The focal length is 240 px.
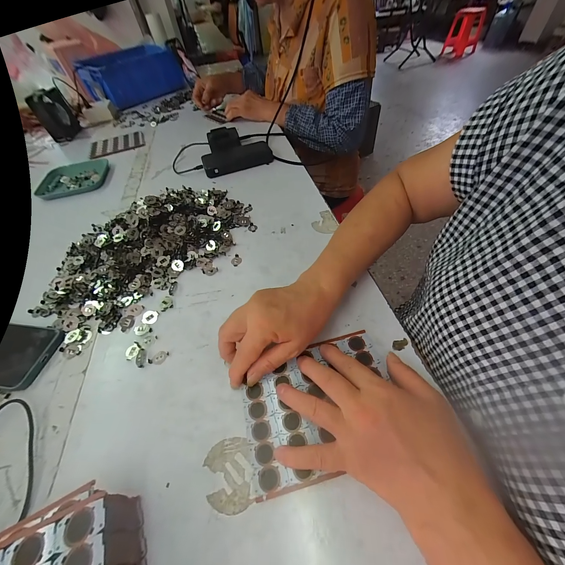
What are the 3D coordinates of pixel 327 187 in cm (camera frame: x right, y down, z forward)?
(14.7, -31.4, 80.3)

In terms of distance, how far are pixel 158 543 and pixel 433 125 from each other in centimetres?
286.9

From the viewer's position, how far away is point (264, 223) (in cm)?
42.4

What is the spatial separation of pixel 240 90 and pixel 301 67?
0.356 metres

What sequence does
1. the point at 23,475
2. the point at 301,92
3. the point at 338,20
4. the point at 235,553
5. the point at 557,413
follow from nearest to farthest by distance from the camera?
the point at 557,413 → the point at 235,553 → the point at 23,475 → the point at 338,20 → the point at 301,92

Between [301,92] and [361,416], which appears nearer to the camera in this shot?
[361,416]

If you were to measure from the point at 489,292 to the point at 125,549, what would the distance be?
0.324m

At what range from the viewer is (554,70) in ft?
0.547

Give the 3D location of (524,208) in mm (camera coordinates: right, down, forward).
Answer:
(176, -54, 177)

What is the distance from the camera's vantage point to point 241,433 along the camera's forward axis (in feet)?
0.760

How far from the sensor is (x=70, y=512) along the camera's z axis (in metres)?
0.161

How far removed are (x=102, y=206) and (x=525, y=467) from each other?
67.6 cm

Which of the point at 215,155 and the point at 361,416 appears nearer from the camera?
the point at 361,416

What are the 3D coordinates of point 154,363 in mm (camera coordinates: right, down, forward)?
(-149, 94, 283)

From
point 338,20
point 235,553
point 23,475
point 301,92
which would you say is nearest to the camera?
point 235,553

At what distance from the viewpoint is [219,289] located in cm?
34.3

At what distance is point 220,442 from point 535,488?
22.8cm

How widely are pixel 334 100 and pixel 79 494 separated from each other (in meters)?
0.758

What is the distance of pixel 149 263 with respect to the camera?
1.206 feet

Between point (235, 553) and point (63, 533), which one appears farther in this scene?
point (235, 553)

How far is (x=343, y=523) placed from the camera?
190mm

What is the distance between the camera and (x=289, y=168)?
534mm

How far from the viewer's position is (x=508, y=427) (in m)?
0.167
